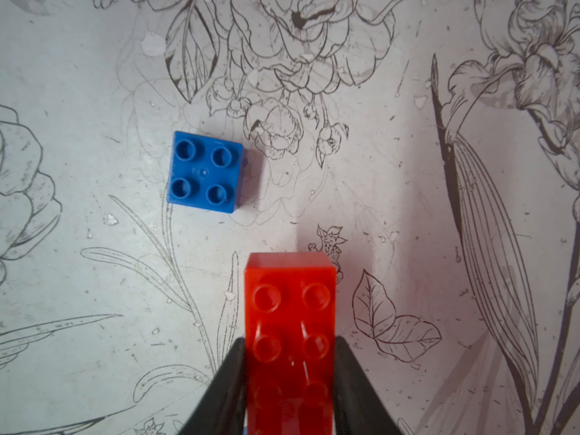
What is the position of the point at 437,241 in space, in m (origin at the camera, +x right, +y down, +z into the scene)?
(0.088, 0.013, 0.146)

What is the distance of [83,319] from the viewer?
13.8 cm

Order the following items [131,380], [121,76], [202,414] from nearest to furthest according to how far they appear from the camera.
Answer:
1. [202,414]
2. [121,76]
3. [131,380]

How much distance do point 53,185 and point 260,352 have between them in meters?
0.136

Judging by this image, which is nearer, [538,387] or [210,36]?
[210,36]

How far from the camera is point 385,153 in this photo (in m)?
0.137

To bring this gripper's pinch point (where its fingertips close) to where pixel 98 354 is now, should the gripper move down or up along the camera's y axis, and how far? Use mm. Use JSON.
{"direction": "down", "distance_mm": 24}

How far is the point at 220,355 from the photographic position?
14.6cm

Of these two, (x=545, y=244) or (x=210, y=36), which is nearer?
(x=210, y=36)

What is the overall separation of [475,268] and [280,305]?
0.135 m

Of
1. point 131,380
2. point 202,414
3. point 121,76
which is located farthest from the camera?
point 131,380

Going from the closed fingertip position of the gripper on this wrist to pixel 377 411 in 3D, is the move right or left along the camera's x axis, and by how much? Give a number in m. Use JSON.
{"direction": "right", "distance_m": 0.022}

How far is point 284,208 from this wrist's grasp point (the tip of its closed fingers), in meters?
0.068

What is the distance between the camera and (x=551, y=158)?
0.144 metres

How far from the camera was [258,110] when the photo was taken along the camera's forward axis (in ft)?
0.425

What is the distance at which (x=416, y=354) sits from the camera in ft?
0.507

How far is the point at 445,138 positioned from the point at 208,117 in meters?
0.132

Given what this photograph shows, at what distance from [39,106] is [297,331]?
0.162m

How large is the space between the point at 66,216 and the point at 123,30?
0.094 m

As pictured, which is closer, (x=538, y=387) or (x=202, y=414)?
(x=202, y=414)

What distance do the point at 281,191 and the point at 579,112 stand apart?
0.180 meters

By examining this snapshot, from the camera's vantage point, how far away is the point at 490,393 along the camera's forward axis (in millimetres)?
162

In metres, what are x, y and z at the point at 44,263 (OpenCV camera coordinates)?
(-0.133, 0.023, 0.133)

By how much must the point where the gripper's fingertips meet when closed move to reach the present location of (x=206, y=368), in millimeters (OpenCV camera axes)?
(-50, 35, 50)

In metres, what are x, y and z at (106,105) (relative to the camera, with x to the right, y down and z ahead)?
(-0.094, -0.054, 0.124)

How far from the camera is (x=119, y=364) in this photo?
143 millimetres

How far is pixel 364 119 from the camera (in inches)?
5.26
